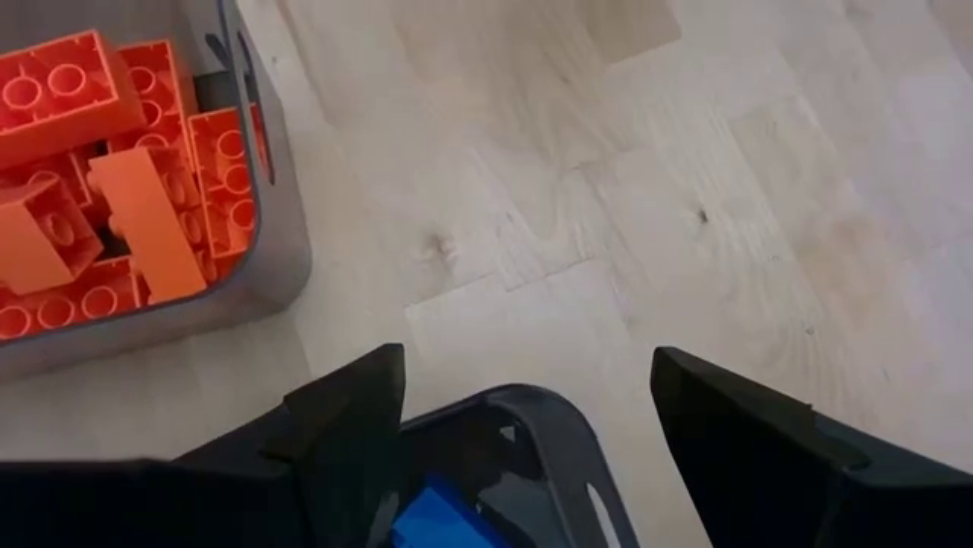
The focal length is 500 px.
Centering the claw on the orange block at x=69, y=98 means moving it 16.8 cm to the left and 5.4 cm up.
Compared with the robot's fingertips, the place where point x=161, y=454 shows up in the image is lower.
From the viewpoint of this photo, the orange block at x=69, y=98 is 18.2 cm away.
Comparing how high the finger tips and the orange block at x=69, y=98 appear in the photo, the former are lower.
